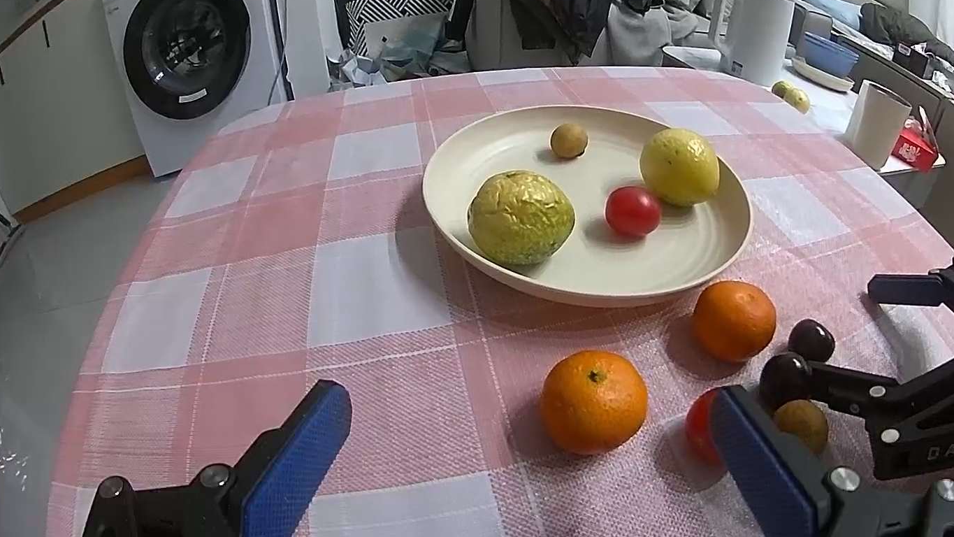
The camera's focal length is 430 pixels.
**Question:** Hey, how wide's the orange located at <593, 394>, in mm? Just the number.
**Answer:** 38

